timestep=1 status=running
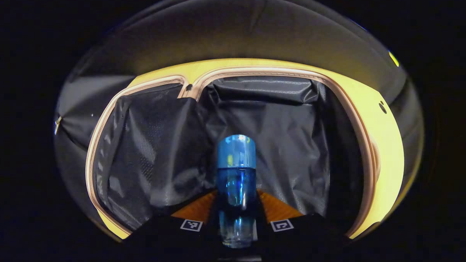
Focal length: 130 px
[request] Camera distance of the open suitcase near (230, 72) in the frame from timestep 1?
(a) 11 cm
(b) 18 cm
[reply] (b)
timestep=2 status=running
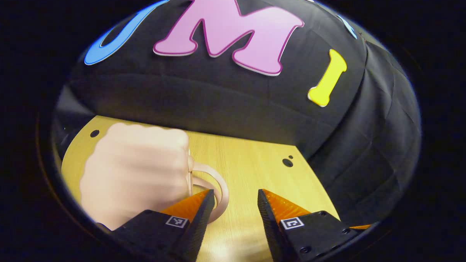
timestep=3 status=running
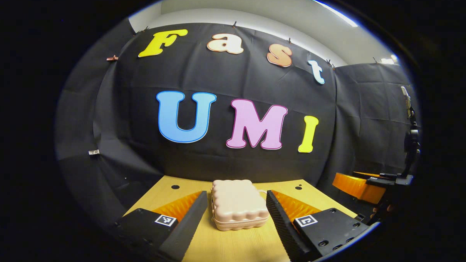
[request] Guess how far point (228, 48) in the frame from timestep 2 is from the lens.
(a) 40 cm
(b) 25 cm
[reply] (b)
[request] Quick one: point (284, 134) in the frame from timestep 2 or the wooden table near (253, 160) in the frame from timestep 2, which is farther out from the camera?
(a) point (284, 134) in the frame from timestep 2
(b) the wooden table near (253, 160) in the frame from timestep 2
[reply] (a)
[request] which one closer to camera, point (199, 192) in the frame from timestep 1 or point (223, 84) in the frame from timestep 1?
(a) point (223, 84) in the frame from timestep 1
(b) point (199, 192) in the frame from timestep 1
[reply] (b)
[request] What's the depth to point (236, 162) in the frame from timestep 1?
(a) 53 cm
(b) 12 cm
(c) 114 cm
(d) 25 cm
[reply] (b)
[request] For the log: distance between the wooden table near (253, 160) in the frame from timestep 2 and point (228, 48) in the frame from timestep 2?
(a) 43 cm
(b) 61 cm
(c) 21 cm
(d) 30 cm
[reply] (a)
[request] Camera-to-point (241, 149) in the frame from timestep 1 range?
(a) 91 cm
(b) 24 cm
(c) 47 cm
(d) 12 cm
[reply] (d)
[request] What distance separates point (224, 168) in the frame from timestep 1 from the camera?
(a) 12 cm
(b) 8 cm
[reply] (a)
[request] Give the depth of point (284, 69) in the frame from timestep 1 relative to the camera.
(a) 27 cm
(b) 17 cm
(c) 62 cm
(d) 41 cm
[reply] (b)
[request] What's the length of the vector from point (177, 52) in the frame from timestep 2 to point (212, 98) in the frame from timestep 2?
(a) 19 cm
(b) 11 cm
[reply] (a)
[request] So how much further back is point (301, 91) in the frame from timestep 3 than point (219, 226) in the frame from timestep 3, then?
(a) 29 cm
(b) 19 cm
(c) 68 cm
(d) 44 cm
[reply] (d)
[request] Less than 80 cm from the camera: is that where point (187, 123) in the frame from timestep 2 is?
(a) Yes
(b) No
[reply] (a)
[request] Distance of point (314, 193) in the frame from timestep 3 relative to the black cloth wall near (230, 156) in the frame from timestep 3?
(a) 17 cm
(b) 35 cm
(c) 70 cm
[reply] (c)
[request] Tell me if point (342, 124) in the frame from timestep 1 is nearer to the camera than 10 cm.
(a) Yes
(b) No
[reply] (b)
